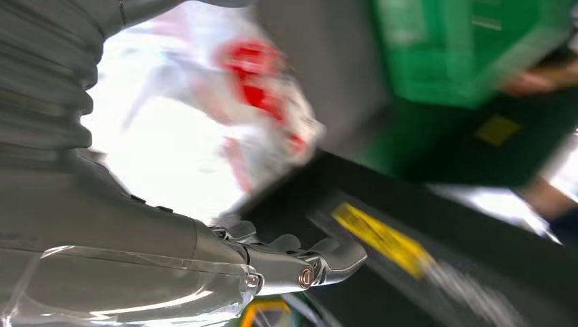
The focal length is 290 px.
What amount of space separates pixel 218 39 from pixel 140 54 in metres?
0.093

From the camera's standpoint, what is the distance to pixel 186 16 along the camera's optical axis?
12.96 inches

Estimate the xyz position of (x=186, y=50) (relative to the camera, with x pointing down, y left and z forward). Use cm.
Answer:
(-13.5, 11.8, 33.9)

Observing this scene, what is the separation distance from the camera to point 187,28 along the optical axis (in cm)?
33.3

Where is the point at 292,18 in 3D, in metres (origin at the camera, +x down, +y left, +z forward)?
(-0.211, -0.006, 0.414)

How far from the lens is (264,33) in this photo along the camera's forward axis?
393 mm

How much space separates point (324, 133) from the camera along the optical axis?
0.509 m

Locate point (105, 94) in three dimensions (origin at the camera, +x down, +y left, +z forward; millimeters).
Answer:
(-76, 190, 303)

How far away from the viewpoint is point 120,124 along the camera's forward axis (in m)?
0.318

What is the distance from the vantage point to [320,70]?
466 millimetres

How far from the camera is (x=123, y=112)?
1.037 ft

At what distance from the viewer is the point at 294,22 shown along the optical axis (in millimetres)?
418

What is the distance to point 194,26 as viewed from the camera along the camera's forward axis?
1.107ft
